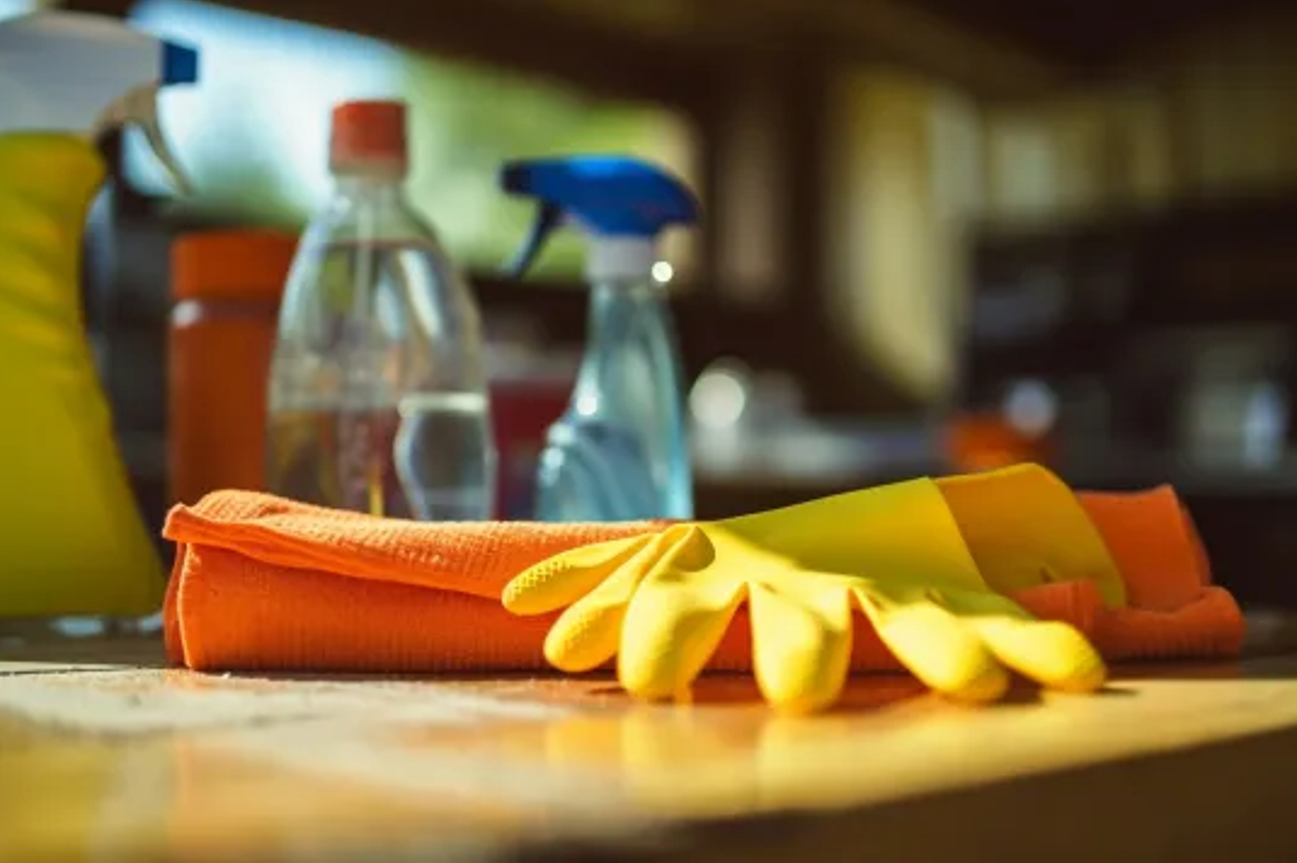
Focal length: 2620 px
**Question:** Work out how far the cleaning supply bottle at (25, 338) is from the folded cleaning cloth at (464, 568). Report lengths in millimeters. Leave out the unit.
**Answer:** 329

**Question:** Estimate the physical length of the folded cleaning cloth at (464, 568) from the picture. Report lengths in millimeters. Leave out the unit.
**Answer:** 387

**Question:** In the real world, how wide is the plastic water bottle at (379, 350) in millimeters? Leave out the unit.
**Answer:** 101

